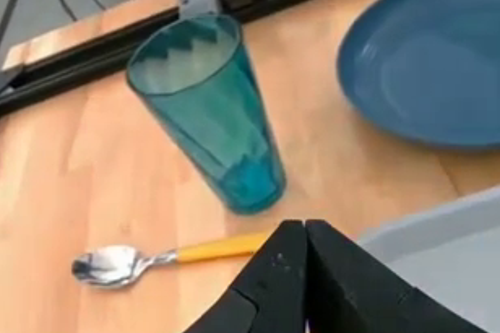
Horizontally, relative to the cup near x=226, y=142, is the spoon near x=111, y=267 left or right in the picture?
Left.
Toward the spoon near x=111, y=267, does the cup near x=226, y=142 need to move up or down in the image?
Down.
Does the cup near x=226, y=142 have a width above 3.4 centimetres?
Yes.
